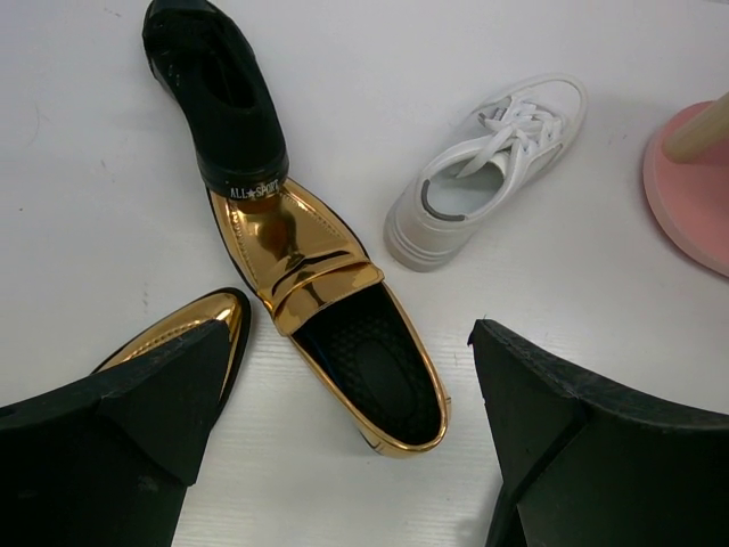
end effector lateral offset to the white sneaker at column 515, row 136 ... Right 12 centimeters.
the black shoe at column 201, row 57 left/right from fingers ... Left 11 centimeters.
